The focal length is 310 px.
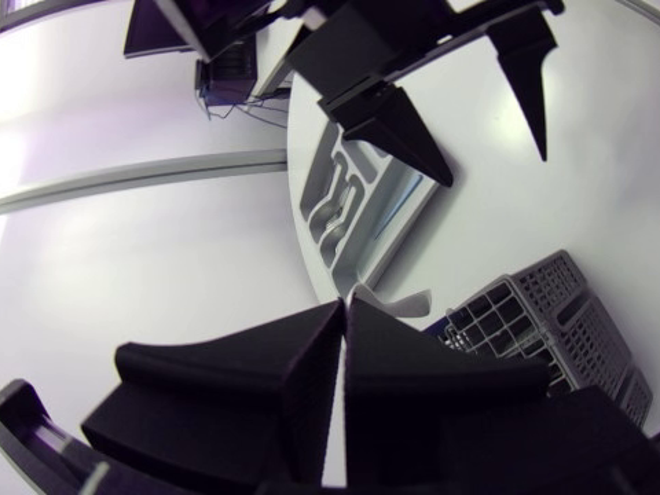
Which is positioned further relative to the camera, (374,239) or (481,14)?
(374,239)

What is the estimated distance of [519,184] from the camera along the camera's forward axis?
0.957ft

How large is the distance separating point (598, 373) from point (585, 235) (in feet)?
0.450

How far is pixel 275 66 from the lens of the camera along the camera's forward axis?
3.038ft

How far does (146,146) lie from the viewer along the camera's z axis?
123.0 centimetres

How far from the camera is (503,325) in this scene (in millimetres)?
204

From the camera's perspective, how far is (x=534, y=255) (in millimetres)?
290

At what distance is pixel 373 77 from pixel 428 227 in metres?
0.318

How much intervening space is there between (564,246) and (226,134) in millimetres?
1482

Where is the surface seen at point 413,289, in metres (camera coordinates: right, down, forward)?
(0.136, 0.071, 0.499)

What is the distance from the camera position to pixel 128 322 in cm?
72.4

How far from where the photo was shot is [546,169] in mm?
256

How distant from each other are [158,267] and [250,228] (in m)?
0.345

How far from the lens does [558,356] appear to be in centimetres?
16.7

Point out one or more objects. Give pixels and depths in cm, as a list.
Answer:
- cutlery basket (552, 310): 19.7 cm

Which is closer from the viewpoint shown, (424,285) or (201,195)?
(424,285)

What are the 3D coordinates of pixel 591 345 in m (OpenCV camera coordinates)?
(0.215, 0.089, 0.183)

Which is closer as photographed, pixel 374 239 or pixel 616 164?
pixel 616 164
